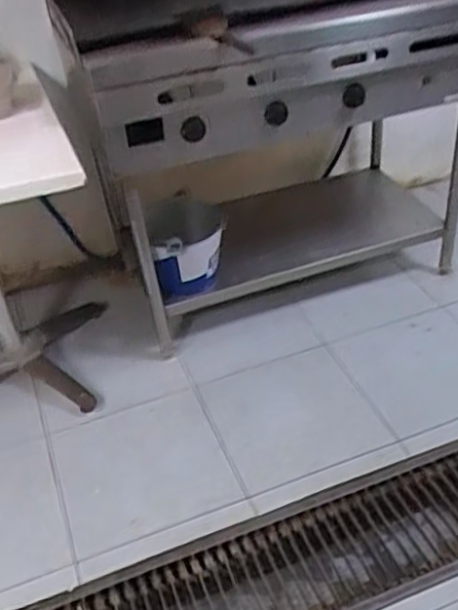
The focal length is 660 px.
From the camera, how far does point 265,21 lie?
1.462 metres

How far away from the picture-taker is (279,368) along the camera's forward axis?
195.3 centimetres

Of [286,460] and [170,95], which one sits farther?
[286,460]

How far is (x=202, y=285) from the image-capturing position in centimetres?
192.2

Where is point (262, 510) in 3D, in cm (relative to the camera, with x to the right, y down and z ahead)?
(8.1, 49.4, 157.6)

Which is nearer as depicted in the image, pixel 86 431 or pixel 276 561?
pixel 276 561

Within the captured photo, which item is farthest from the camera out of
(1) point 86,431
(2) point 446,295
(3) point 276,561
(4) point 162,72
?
(2) point 446,295

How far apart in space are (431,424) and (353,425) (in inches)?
8.09

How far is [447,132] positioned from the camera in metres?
2.674

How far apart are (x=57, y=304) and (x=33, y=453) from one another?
82.8cm

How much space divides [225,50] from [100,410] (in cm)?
103.5

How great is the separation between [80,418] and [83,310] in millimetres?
479

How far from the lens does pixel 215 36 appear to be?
1.415 meters

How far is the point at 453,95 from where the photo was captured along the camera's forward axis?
170.9 cm

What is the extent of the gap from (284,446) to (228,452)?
0.145 metres

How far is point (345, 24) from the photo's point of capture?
5.028 feet

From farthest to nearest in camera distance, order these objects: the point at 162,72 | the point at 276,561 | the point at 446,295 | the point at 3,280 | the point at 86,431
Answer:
1. the point at 3,280
2. the point at 446,295
3. the point at 86,431
4. the point at 276,561
5. the point at 162,72

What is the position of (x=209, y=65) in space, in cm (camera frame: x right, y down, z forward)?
(-4.1, -50.6, 143.1)

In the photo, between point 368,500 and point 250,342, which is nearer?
point 368,500

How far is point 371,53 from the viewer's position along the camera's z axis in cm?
158.2

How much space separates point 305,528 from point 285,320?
728 millimetres

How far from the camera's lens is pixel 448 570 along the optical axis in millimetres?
1395

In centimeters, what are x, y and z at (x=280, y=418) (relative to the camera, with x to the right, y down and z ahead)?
(14.0, 31.1, 180.0)
